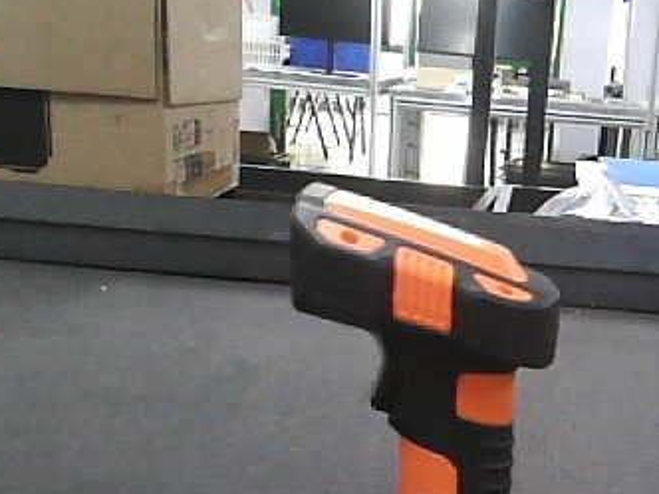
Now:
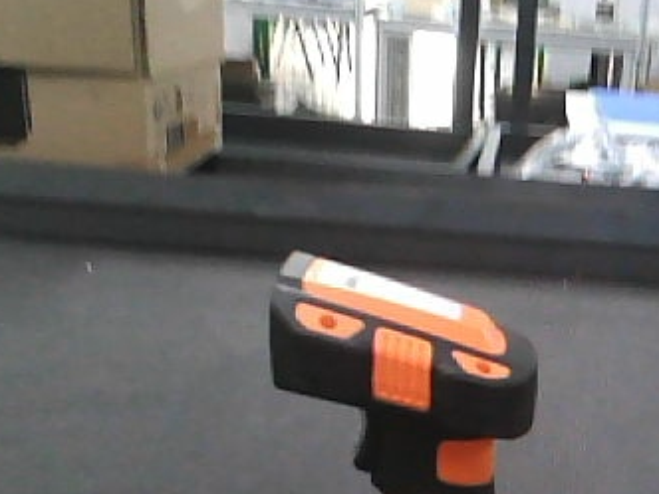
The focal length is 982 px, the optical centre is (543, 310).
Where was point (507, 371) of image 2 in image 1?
[529, 296]
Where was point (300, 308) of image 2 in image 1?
[322, 223]
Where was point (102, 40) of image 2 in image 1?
[124, 64]
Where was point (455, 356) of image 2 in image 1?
[477, 278]
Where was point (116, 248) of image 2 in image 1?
[129, 272]
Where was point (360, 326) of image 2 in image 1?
[381, 243]
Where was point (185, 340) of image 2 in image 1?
[197, 349]
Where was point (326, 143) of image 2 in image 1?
hidden
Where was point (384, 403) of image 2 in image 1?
[404, 324]
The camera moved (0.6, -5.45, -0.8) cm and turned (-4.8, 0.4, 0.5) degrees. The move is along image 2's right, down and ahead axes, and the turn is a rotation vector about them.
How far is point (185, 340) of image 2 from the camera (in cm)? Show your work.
Match in image 1: (197, 349)
Lens distortion: small
With the camera's turn undone = (197, 349) rotated by (4.8, -0.4, -0.5) degrees = (189, 270)
Disparity in y = 270 - 340 = -70 px
Pixels from centre = 270 - 310 = -40 px
Depth = (focal length * move down - pixels from centre * move ahead) / disparity = (982 * (-5.45) - (-40) * (-0.8)) / (-70) = (-5351.9 - 32) / (-70) = -5383.9 / (-70) = 76.9 cm
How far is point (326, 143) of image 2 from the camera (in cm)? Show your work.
Match in image 1: hidden, so can't triangulate
Depth ~ 178.9 cm
